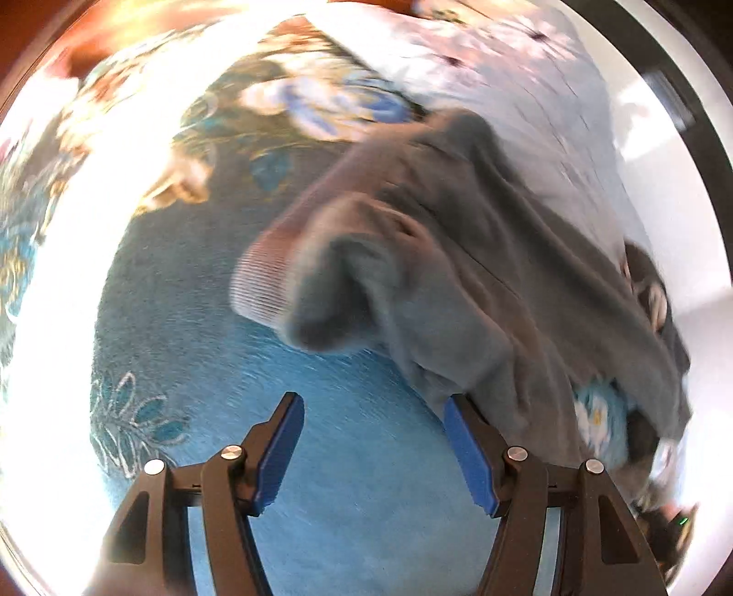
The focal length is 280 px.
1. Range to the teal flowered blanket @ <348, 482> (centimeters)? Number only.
16.1
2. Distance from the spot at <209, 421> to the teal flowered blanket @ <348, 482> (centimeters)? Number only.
9.5
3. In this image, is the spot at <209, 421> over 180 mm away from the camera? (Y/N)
N.
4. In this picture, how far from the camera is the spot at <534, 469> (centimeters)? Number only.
6.2
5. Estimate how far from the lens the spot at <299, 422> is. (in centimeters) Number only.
10.6
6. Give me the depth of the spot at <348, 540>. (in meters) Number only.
0.149
